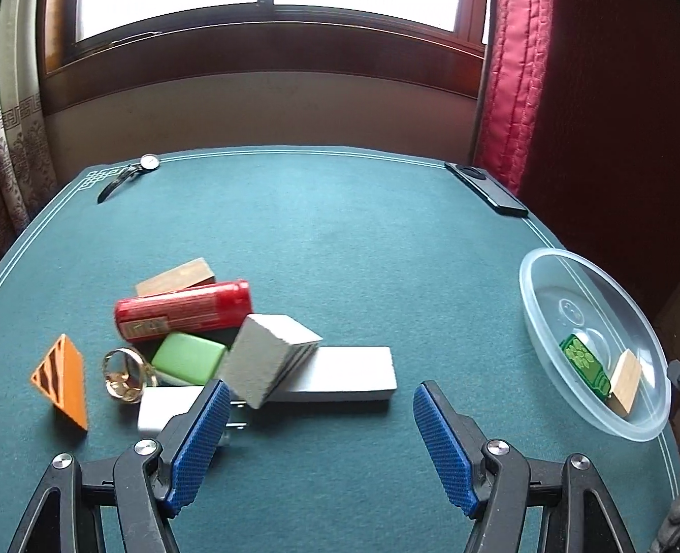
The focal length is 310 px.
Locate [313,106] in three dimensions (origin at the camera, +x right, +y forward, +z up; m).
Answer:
(-0.050, 0.586, 0.356)

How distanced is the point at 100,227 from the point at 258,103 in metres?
0.427

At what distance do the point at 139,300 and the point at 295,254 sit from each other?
0.446 feet

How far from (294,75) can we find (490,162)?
428mm

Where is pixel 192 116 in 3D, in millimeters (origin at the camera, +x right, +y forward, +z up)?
(-302, 547, 346)

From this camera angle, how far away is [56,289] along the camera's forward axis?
0.200 meters

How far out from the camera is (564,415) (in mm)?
176

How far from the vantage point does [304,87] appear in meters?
0.556

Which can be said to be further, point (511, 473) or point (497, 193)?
point (497, 193)

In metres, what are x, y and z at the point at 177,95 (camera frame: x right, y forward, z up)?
(-0.328, 0.510, 0.386)

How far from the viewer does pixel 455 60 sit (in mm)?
545

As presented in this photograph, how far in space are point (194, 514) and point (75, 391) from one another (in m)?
0.105

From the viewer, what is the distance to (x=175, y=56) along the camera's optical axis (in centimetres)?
45.5

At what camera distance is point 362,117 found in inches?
24.12

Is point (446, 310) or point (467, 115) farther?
point (467, 115)

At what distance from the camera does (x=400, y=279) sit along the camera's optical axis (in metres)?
0.260

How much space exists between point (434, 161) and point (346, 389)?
487mm

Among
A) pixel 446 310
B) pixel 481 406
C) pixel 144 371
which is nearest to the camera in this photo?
pixel 144 371

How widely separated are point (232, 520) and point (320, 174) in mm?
382

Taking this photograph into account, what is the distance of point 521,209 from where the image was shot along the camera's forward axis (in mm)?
418

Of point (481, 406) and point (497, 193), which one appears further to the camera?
point (497, 193)

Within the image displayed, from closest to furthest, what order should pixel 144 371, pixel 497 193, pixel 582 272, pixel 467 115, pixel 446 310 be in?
pixel 144 371 → pixel 446 310 → pixel 582 272 → pixel 497 193 → pixel 467 115

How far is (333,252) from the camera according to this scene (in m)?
0.275
